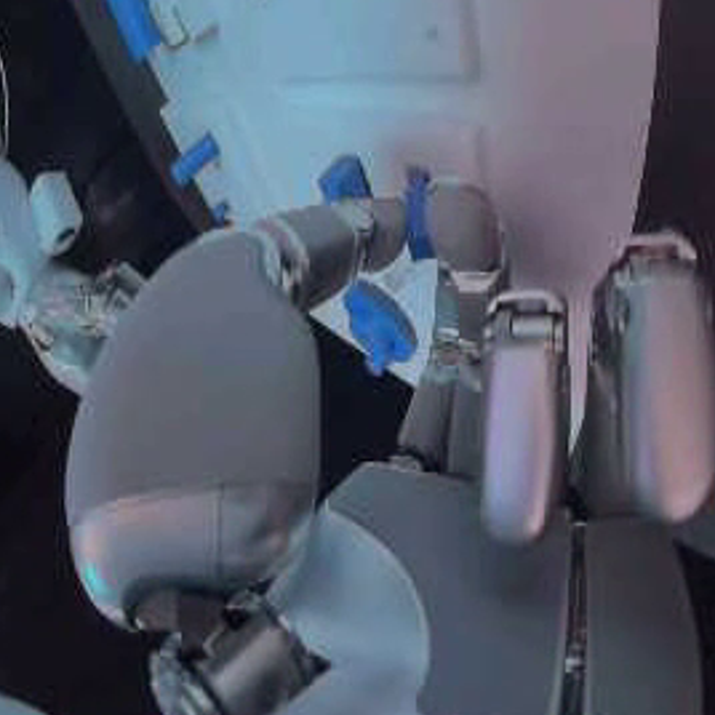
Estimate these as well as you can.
Query: Given pixel (444, 156) and pixel (270, 118), return the one farther from the camera.
Result: pixel (270, 118)
Query: What is the distance between the camera and pixel (636, 113) in centimetres?
Result: 6.5
Query: Relative to the camera, is pixel (521, 84) farther off than pixel (246, 193)?
Result: Nope.
Query: Please tell me the depth of pixel (580, 140) as seen from the camera. Report lengths in centimetres.
Result: 8.1
